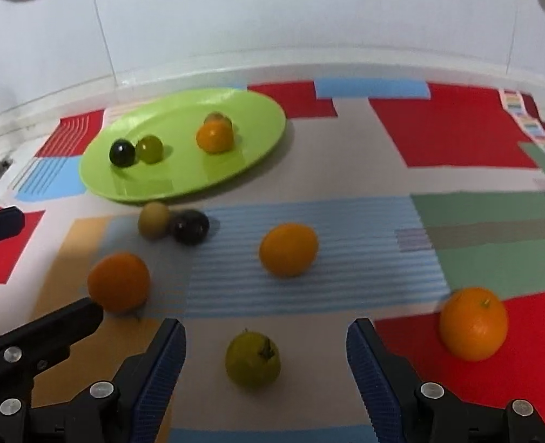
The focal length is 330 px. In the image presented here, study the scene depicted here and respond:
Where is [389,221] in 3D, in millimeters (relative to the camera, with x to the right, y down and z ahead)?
(86, -1, 235)

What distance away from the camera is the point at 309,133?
334mm

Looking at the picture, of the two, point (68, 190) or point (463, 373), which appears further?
point (68, 190)

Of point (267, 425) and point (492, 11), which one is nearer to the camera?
point (267, 425)

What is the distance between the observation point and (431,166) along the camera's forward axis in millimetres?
281

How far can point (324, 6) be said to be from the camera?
13.62 inches

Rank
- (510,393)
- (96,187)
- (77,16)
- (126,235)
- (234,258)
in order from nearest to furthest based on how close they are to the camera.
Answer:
(510,393) < (234,258) < (126,235) < (96,187) < (77,16)

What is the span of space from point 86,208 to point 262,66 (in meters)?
0.27

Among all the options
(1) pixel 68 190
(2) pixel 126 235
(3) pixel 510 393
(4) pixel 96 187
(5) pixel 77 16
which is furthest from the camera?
(5) pixel 77 16

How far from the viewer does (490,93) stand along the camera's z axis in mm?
378

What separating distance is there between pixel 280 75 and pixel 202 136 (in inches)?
6.51

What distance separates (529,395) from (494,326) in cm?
5.7

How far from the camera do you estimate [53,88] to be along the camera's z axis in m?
0.40

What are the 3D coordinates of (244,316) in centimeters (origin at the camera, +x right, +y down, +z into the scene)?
(-1.6, 5.5, 18.7)

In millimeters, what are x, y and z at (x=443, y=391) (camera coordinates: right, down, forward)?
(45, 43, 70)

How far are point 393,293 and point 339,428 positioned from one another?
8.8 cm

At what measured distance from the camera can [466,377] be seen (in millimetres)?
145

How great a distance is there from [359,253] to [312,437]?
12.1 centimetres

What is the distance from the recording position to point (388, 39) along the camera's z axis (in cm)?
37.2

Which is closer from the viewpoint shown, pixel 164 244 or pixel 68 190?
pixel 164 244

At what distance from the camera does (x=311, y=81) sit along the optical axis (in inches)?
15.68

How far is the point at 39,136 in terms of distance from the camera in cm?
43.2

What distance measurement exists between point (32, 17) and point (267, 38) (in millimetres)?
342
